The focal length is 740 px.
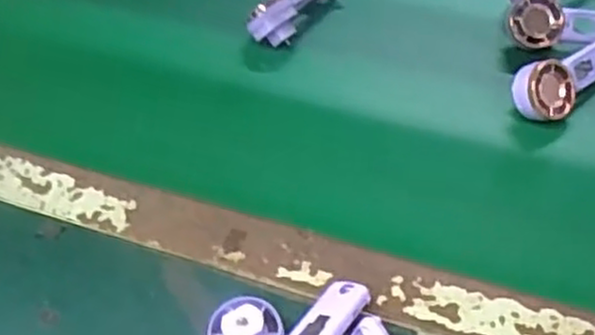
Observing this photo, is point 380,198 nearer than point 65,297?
No

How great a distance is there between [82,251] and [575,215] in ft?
1.031

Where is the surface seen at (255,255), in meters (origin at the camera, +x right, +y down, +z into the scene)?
(-0.025, 0.053, 0.449)

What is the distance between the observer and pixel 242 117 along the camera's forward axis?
561 millimetres

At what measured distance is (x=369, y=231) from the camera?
1.742ft

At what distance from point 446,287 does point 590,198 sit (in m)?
0.129

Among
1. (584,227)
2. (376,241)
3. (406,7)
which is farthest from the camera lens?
(406,7)

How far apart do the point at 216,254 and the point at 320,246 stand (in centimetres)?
6.2

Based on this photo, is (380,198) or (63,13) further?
(63,13)

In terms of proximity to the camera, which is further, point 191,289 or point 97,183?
point 97,183

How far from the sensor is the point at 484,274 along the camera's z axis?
49.8 centimetres

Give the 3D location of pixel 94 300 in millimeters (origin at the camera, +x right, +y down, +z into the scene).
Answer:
(-117, 76, 434)

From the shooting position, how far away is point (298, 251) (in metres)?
0.446

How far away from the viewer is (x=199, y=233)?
46.2 centimetres

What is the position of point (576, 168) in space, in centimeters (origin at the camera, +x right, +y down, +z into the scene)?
(18.6, 0.1, 48.7)

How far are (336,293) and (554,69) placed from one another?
0.706 feet

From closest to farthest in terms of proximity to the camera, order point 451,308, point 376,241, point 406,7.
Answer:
point 451,308
point 376,241
point 406,7

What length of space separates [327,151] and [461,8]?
16.1 centimetres

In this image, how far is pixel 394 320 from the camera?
41.3cm

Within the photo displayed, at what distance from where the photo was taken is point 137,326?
1.381ft

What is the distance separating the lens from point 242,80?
22.45 inches

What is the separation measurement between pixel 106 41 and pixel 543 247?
14.68 inches

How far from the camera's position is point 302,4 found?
1.878 feet
